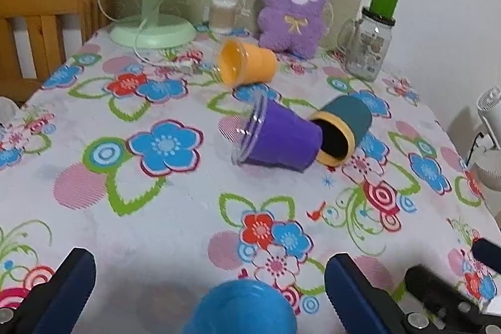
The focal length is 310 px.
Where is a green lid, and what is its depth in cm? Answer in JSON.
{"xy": [384, 3], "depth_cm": 44.7}
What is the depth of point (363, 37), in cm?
50.1
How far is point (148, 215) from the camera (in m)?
0.274
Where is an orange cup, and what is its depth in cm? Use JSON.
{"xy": [242, 62], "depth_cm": 40.7}
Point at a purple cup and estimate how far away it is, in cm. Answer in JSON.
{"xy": [273, 136], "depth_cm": 29.4}
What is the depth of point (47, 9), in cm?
59.8
